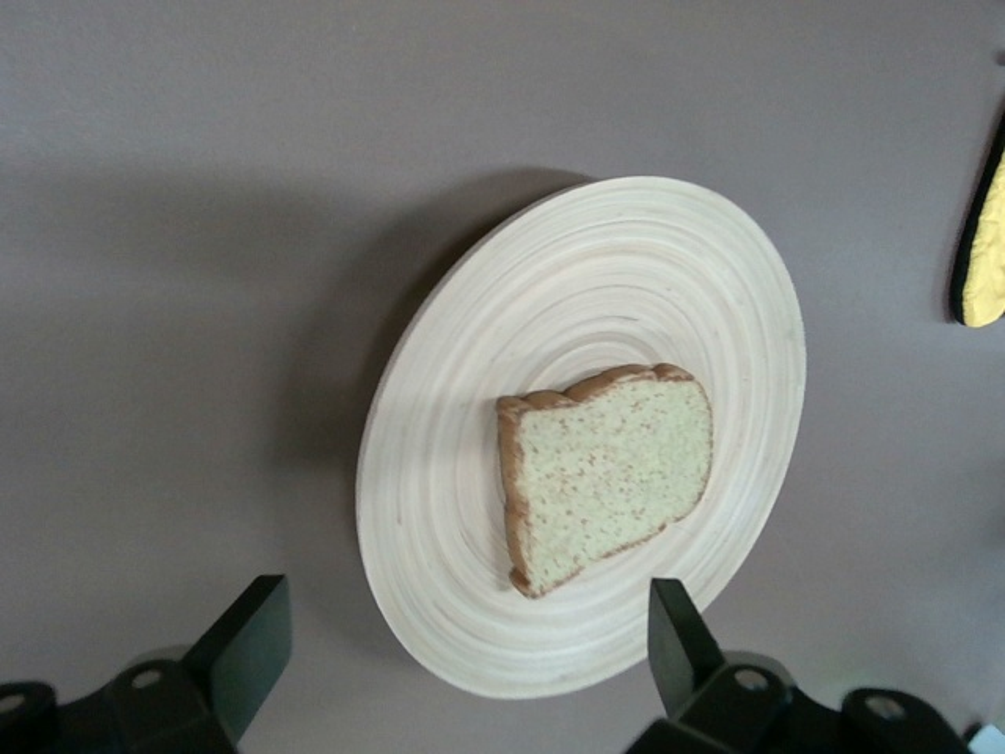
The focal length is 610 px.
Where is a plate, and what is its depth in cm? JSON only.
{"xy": [622, 270], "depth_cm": 33.1}
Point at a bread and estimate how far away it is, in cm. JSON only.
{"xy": [605, 459], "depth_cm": 35.5}
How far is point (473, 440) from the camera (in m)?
0.324
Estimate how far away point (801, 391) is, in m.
0.416
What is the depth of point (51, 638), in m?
0.256
